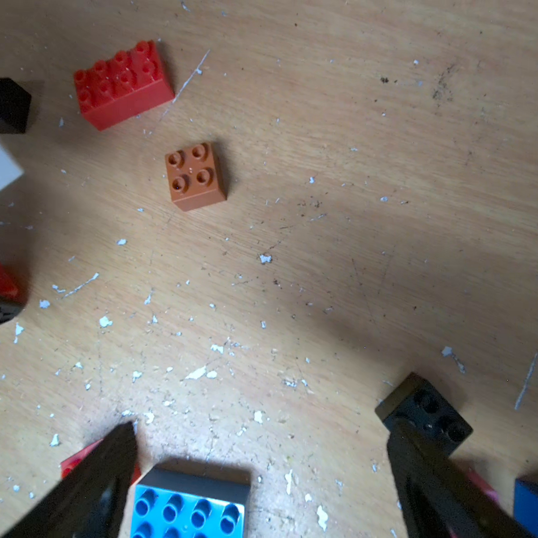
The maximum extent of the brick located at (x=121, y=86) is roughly 63 millimeters.
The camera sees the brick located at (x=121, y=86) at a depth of 210 millimeters.
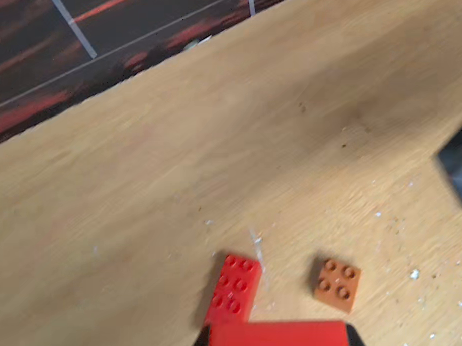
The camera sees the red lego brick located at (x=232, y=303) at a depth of 274 millimeters.
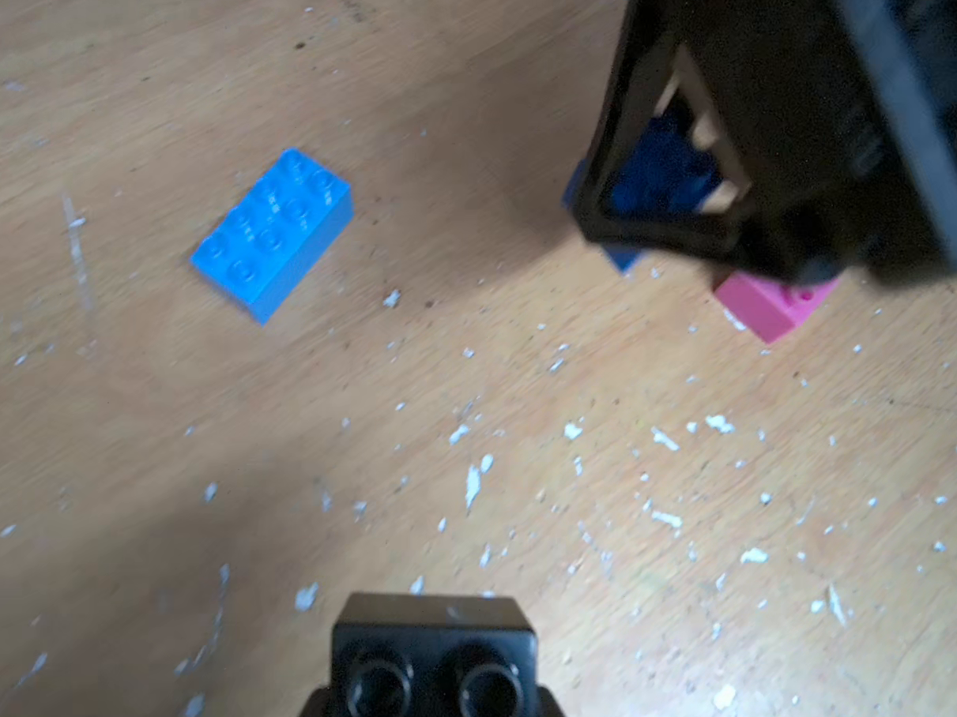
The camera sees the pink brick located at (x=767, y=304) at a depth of 213 millimeters.
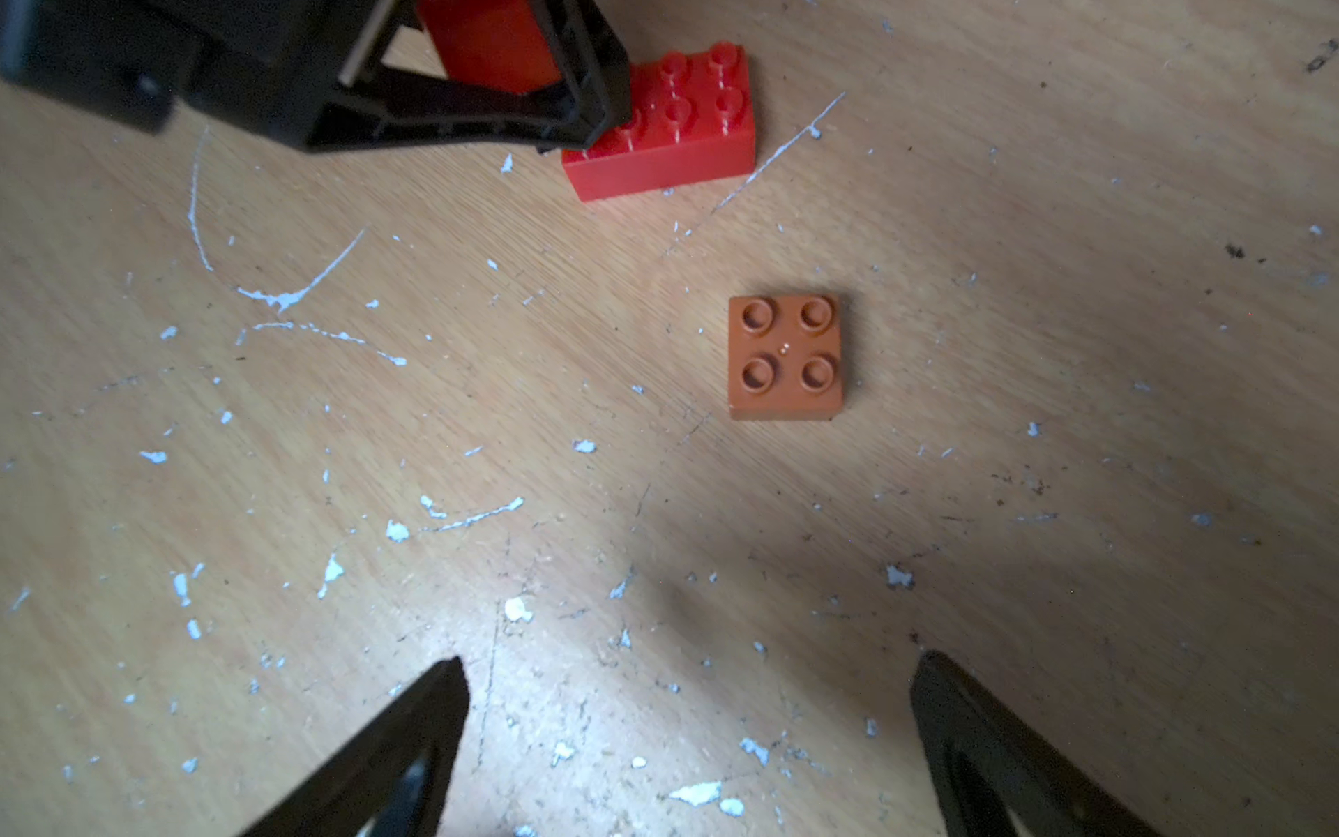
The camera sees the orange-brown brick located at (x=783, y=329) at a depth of 134 millimeters.
